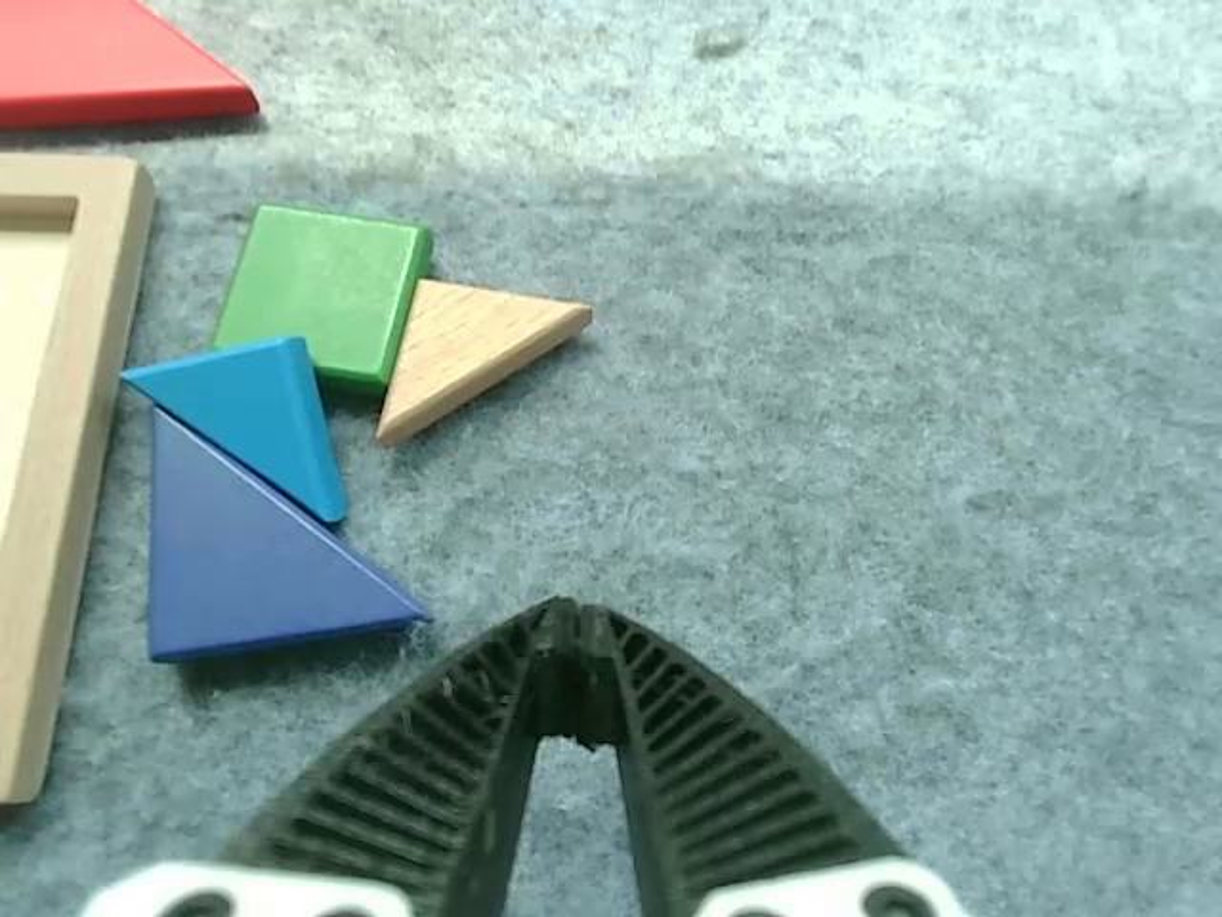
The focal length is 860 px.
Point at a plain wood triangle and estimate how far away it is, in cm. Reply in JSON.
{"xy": [470, 344], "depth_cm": 16.4}
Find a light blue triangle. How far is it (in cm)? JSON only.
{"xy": [258, 413], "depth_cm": 15.5}
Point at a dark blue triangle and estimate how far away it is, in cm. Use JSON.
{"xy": [251, 564], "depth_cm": 14.9}
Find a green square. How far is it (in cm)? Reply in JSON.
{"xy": [327, 287], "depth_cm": 16.6}
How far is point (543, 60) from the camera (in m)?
0.20
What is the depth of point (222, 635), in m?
0.14
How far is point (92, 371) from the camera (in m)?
0.16
